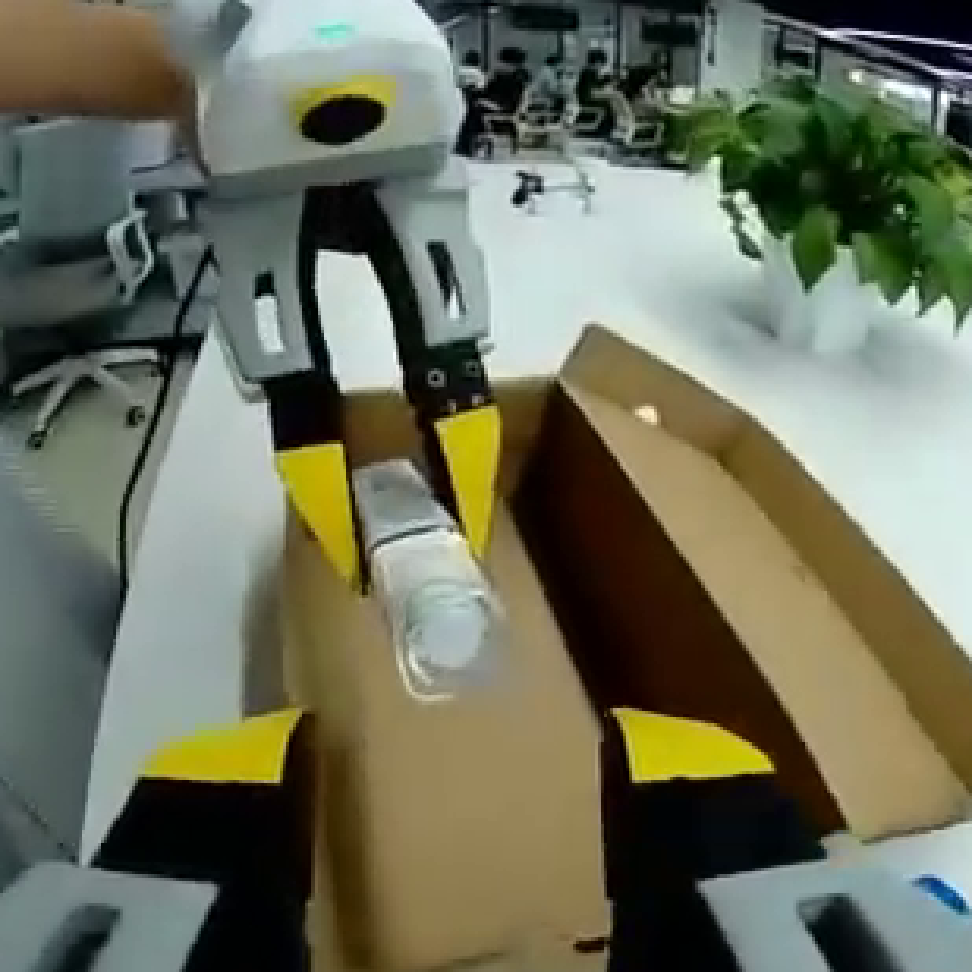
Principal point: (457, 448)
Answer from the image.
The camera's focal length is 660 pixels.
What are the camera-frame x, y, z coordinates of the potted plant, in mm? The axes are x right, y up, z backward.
(389, 213, -520)
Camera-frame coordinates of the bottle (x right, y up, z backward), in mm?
(-3, -43, -149)
